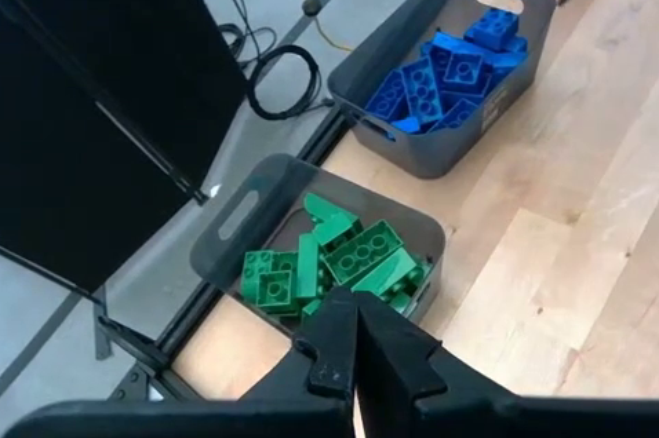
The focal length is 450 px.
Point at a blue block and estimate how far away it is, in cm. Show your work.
Pixel: (422, 91)
Endpoints: (416, 61), (428, 122)
Span in the image = √((428 - 416)² + (122 - 61)²) = 62 px
Real span ≈ 6.5 cm
Depth = focal length · real span / span in the image = 450 · 6.5 / 62 = 47.2 cm
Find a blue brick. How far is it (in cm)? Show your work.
Pixel: (490, 33)
Endpoints: (477, 21), (513, 36)
Span in the image = √((513 - 477)² + (36 - 21)²) = 39 px
Real span ≈ 3.9 cm
Depth = focal length · real span / span in the image = 450 · 3.9 / 39 = 45.0 cm
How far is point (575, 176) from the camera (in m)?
0.407
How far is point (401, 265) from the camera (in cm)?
34.7
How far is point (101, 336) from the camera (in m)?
1.570
